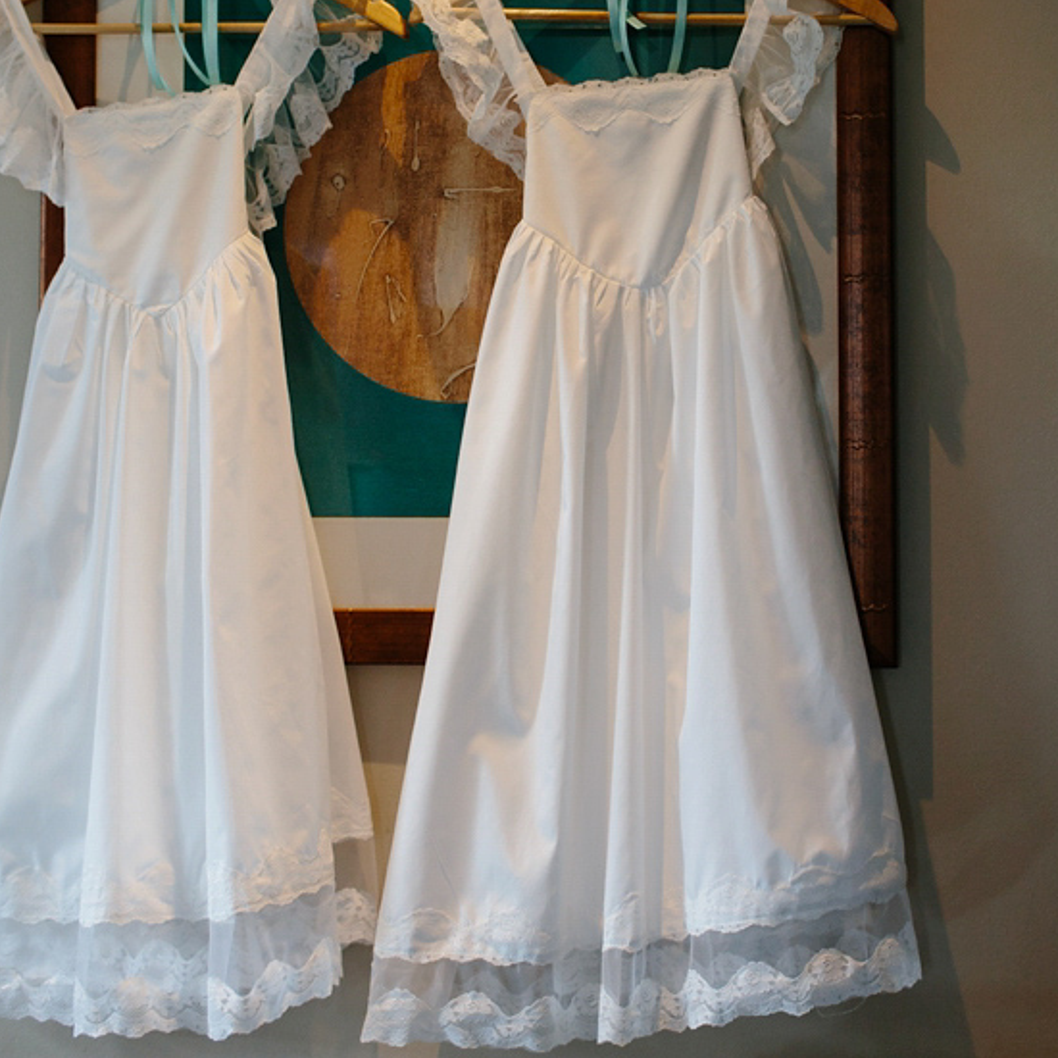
Q1. How far into the scene is the white dress seen at (639, 589), counting from the camera? Measure in m. Digits only.
A1. 1.34

Q2. How far into the scene is the framed artwork seen at (437, 185), counting from the camera? Measure in m. Digits only.
A2. 1.44

Q3. How far into the scene is the point at (870, 377), counting from the camera? Measure in m. Digits only.
A3. 1.41

Q4. How far into the scene is the lace flutter sleeve seen at (299, 74), counting from the camera? Measure in m. Digits only.
A4. 1.41

Q5. How far into the scene is the point at (830, 308), counting from the camera? Measure in m. Digits only.
A5. 1.43

Q6. How far into the scene is the point at (291, 283), counting from the camera? Measure in m. Digits only.
A6. 1.44

Q7. I'd like the distance from the camera to the point at (72, 835). Measure in m. Digits only.
A7. 1.35

